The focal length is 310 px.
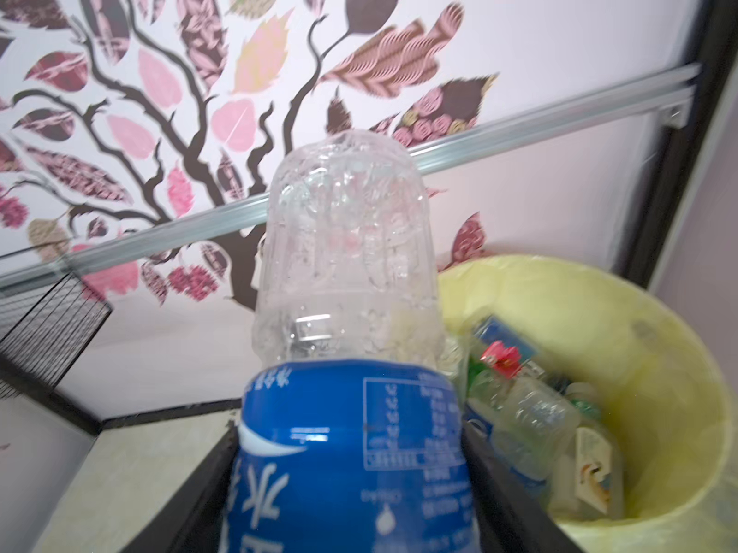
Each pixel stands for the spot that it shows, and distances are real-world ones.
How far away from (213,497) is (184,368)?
0.728 meters

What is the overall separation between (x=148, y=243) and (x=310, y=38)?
34.4cm

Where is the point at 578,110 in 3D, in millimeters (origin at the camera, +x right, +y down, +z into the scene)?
(232, -174, 354)

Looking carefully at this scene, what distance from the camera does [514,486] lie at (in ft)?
0.233

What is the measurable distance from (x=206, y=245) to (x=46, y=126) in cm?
23.6

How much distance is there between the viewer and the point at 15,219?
0.434m

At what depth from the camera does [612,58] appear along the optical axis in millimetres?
356

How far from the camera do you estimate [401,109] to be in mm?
378

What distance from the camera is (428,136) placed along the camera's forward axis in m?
0.402

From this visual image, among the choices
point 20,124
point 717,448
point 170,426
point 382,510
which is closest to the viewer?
point 382,510

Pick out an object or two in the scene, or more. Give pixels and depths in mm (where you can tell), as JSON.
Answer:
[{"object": "clear plastic bottle", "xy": [346, 267]}, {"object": "bin", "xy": [637, 335], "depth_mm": 337}]

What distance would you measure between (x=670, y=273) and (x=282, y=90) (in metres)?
0.591

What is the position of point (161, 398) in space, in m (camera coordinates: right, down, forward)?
(-0.511, 0.280, 0.740)

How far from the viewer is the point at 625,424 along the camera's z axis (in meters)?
0.370

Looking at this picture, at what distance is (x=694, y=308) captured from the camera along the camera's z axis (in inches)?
17.97

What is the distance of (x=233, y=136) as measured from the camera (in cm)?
38.4

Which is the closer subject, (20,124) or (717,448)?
(717,448)

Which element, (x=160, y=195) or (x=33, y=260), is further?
(x=33, y=260)
